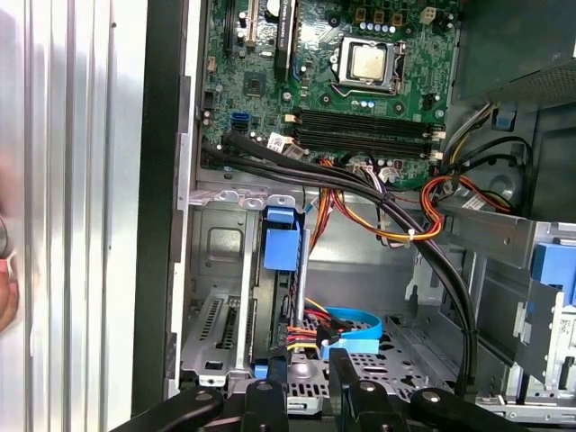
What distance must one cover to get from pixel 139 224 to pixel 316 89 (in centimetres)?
23.0

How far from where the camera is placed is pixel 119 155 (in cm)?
36.6

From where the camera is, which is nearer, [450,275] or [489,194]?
[450,275]

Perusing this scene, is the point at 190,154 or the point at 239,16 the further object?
the point at 239,16

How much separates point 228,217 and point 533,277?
0.891 ft

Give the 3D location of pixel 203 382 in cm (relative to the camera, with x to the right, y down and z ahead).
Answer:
(-5.6, 10.7, 23.3)

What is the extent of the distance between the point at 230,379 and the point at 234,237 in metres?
0.170

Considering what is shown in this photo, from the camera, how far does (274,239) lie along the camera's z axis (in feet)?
0.744

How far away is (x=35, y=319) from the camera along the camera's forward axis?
38.1 cm

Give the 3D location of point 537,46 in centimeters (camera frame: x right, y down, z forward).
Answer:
(18.1, -12.6, 25.6)

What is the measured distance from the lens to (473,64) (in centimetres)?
33.8

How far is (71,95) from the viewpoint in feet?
1.164

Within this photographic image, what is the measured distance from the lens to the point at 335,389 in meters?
0.126

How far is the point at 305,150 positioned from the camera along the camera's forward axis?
353 mm

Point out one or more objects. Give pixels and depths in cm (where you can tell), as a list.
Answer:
- disk [281, 238]: 22.7 cm
- flat blue cable [367, 331]

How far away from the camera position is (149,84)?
0.194m

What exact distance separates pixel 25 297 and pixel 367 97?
41.7 cm

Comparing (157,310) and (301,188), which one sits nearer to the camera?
(157,310)
